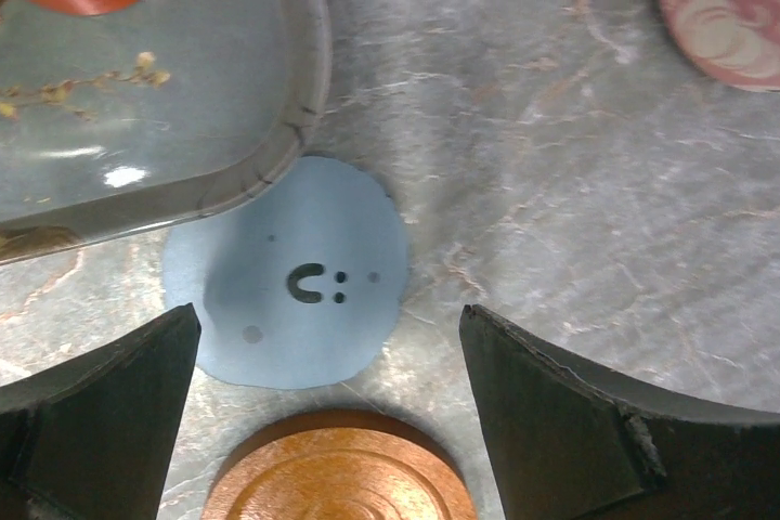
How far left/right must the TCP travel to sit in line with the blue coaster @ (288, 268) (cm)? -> Best guess: 1.3 cm to the left.
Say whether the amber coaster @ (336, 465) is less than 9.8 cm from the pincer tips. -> yes
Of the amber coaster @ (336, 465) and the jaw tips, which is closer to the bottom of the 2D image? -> The amber coaster @ (336, 465) is nearer the bottom of the 2D image than the jaw tips.
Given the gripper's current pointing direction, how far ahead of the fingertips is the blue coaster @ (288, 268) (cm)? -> Around 1.9 cm forward.
